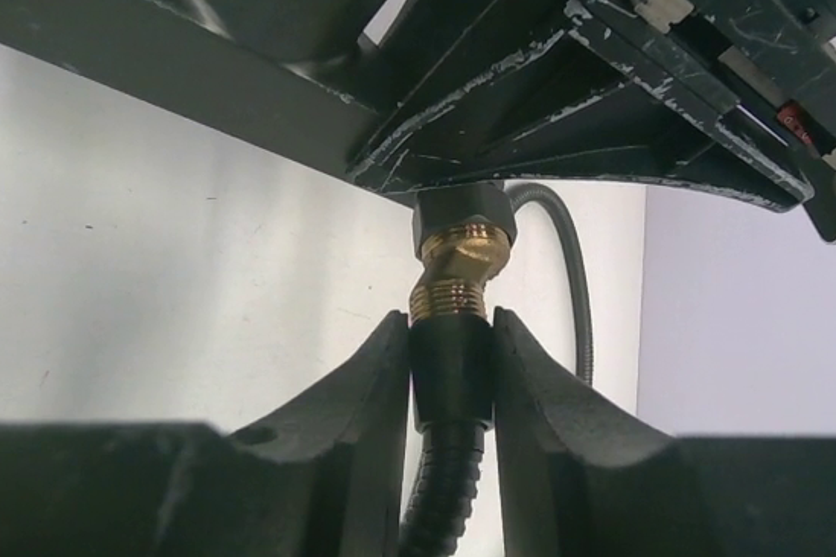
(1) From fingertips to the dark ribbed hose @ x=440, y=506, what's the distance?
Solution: 4.5 centimetres
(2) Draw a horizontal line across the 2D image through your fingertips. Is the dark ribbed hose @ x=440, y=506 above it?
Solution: no
